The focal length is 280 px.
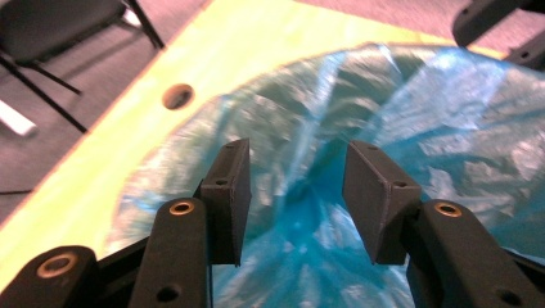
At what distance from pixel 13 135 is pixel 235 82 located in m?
1.410

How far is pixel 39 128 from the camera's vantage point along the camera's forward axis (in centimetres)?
125.6

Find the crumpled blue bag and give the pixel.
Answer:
[321,116]

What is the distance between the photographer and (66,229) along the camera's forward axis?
33.8cm

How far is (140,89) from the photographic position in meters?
0.429

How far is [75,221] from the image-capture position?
34.1 centimetres

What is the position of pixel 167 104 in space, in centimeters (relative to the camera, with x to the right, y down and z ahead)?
(-15.4, -7.3, 40.8)

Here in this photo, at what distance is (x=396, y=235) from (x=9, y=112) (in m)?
1.739

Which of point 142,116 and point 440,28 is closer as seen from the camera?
point 142,116

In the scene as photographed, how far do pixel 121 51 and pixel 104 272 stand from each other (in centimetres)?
161.1

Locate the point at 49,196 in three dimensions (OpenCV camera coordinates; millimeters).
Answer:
(-292, 56, 362)

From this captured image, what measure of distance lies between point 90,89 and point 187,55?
1.134 meters

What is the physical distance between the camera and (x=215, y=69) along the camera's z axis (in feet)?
1.394

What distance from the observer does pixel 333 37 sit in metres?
0.421

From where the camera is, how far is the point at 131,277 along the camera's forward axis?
63 millimetres

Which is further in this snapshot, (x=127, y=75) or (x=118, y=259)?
(x=127, y=75)

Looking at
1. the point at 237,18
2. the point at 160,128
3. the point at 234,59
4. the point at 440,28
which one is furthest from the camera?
the point at 440,28

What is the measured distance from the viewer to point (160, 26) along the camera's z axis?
1455 millimetres
